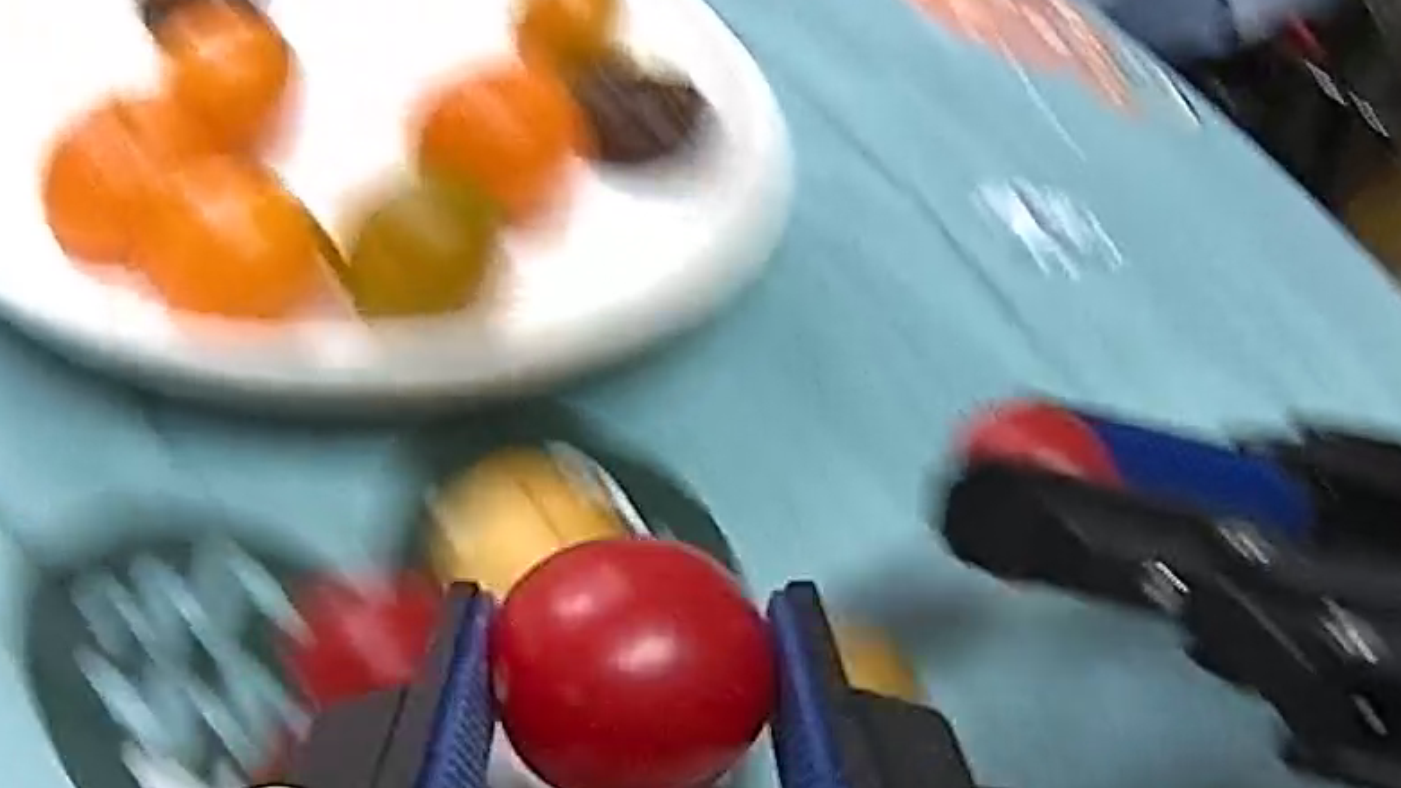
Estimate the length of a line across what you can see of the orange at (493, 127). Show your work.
True size ≈ 3.8 cm
Opposite edges: (433, 97), (572, 168)
Apparent size = √((572 − 433)² + (168 − 97)²) = 156 px
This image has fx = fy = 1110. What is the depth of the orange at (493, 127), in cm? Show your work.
Depth = focal length × true size / apparent size = 1110 × 3.8 / 156 = 27.0 cm
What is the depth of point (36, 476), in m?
0.197
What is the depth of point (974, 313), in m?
0.317
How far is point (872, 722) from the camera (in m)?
0.093
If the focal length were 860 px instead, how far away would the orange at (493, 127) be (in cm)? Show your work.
Depth = focal length × true size / apparent size = 860 × 3.8 / 156 = 20.9 cm
